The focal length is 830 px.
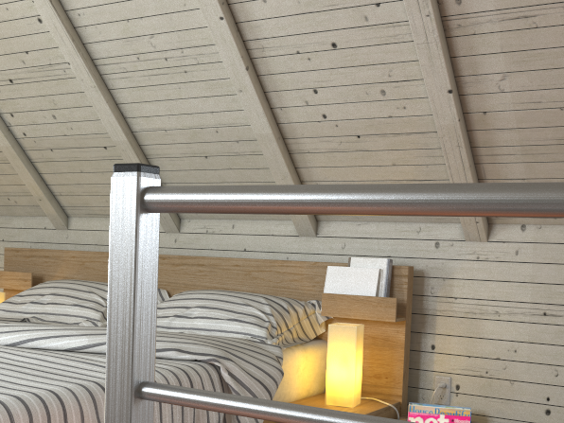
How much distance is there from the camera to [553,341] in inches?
101

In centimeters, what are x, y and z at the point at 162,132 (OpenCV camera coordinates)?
(-42, -28, 295)

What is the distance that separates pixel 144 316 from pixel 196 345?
1.46 m

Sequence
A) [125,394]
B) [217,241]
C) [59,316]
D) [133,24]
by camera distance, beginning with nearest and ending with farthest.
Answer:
[125,394] → [133,24] → [59,316] → [217,241]

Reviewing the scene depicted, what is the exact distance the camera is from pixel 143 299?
723 mm

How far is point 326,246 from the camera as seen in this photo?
116 inches

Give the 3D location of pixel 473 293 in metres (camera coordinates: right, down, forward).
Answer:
(0.61, 0.26, 2.69)

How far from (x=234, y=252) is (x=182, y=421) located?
1.23 meters

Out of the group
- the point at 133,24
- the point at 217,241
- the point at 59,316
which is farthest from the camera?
the point at 217,241

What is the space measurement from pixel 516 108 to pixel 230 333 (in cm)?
107

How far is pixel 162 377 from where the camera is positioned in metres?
1.92

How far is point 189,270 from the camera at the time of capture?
3108mm

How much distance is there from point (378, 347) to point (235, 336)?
48 cm

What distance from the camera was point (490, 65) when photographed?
229cm

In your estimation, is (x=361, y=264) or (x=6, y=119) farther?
(x=6, y=119)

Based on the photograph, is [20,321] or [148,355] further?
[20,321]

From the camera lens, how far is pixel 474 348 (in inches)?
105

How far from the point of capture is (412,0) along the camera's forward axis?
219cm

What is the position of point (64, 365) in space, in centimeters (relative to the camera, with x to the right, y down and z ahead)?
(-50, 36, 188)

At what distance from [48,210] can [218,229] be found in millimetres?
823

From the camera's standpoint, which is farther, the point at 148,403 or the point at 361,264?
the point at 361,264

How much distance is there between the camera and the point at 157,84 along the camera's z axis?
9.16 feet

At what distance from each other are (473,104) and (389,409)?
954 mm
